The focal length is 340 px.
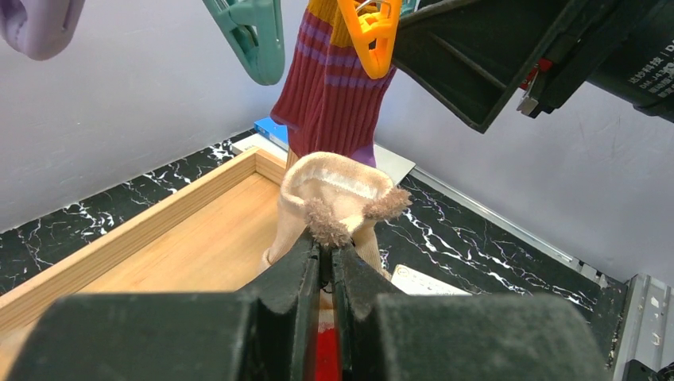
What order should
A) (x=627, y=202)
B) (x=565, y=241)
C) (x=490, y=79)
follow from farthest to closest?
(x=565, y=241) > (x=627, y=202) > (x=490, y=79)

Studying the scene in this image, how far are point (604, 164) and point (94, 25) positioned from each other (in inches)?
30.39

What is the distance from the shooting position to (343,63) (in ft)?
0.54

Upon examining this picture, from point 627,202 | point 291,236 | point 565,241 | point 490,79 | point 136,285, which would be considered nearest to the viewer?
point 291,236

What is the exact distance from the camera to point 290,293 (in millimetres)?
78

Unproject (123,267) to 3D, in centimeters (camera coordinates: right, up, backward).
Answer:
(-28.5, -10.1, -46.7)

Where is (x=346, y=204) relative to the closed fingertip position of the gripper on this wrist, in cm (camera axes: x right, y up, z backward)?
(0.9, 1.3, -0.2)

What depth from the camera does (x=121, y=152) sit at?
0.57 meters

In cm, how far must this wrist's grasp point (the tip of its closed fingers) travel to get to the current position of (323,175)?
2.7

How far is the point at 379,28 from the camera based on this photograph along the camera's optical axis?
0.15 metres

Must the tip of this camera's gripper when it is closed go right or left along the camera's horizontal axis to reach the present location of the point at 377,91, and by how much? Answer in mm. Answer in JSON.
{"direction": "right", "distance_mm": 27}

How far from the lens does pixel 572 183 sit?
0.57m

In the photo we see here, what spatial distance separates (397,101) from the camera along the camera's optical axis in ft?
2.40

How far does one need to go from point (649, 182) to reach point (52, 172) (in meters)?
0.89

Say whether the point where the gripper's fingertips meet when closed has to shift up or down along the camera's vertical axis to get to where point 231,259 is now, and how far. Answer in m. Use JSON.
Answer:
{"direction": "down", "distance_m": 0.078}

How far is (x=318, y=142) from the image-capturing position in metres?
0.19

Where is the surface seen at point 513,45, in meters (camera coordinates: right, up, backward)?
(0.079, 0.064, -0.147)

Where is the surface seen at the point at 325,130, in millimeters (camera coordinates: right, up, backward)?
(-3, 34, -187)

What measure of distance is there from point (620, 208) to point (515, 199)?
6.13 inches

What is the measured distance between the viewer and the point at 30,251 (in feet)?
1.56

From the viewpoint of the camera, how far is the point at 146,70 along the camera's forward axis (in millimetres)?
539

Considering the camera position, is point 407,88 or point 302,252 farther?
point 407,88

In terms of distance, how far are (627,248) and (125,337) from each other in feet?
2.46

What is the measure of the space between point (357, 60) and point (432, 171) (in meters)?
0.62

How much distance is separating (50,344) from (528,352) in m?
0.04

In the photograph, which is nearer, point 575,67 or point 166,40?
point 575,67

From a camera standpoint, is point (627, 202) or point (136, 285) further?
point (627, 202)
